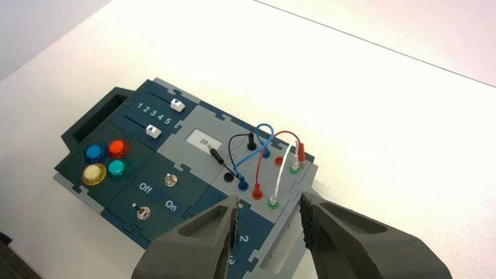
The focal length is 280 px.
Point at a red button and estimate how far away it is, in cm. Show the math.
Position in the image: (116, 147)
Endpoints: (108, 148), (129, 148)
Size in the image = 129 − 108 = 21 px
True size ≈ 2.8 cm
Distance from the camera = focal length × true size / size in the image = 280 × 2.8 / 21 = 37.3 cm
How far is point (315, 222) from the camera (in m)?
0.12
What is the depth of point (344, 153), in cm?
47.7
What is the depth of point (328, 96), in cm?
53.9
